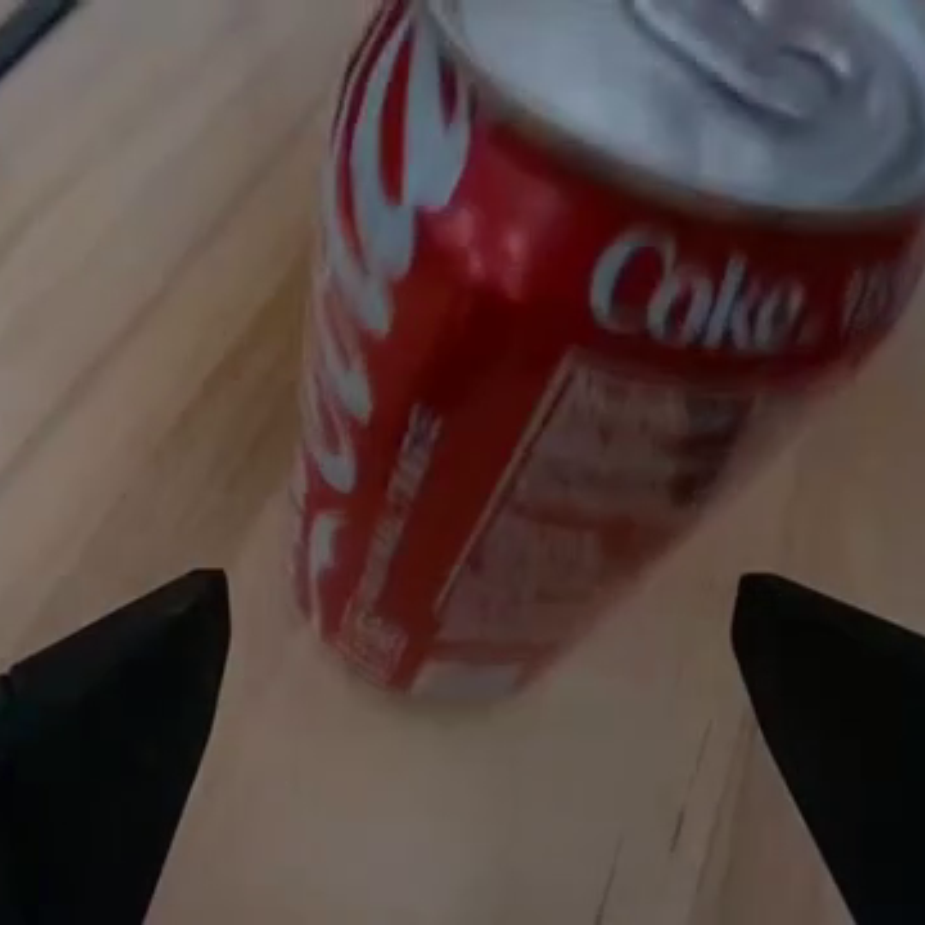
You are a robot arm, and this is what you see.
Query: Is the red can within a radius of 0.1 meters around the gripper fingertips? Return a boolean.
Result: true
